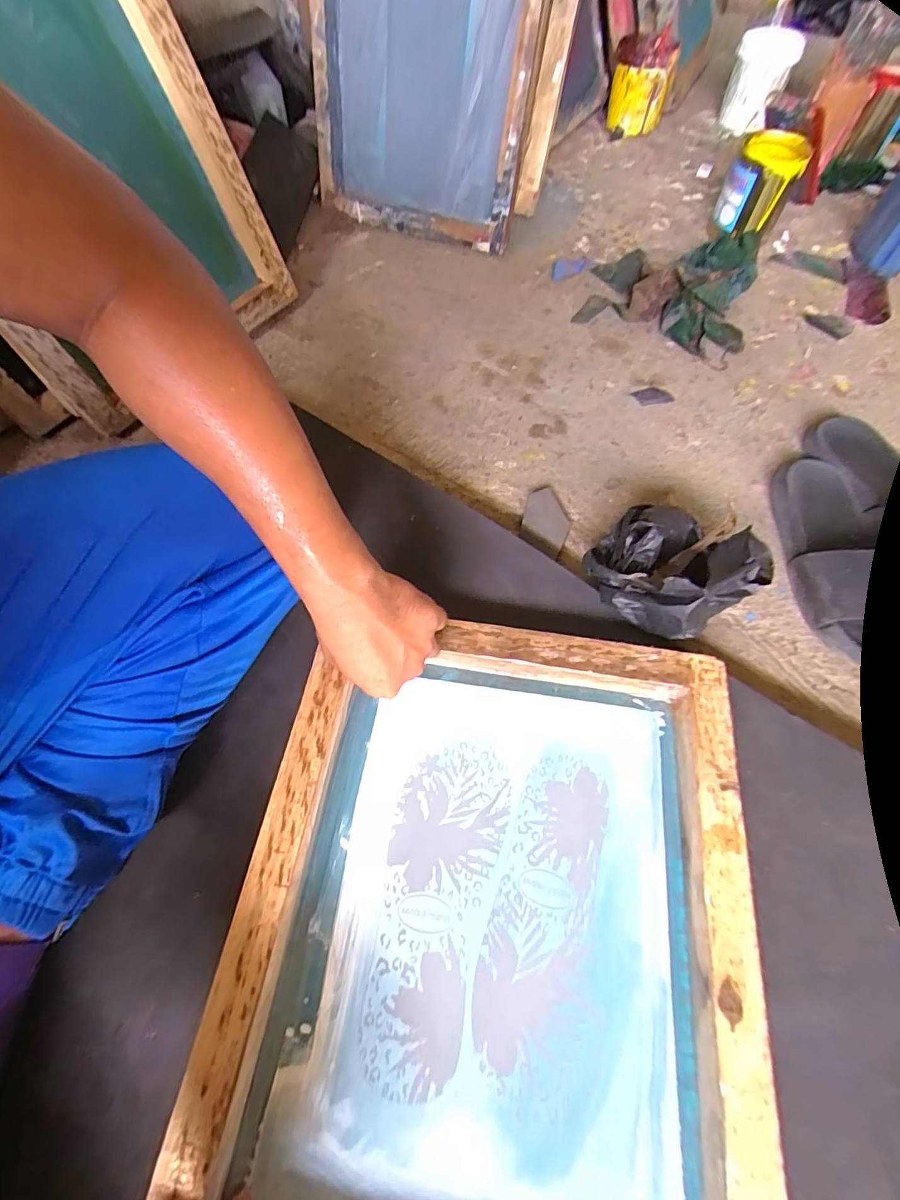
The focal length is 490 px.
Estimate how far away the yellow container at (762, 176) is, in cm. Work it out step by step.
Edges: (788, 131), (730, 235)
Physical size ≈ 20.2 cm
Size in pixels = √((788 - 730)² + (235 - 131)²) = 119 px
Depth = focal length × physical size / size in pixels = 490 × 20.2 / 119 = 83.2 cm
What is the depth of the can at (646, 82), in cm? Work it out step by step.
Edges: (652, 33), (632, 138)
Physical size ≈ 22.2 cm
Size in pixels = √((652 - 632)² + (138 - 33)²) = 107 px
Depth = focal length × physical size / size in pixels = 490 × 22.2 / 107 = 101.7 cm
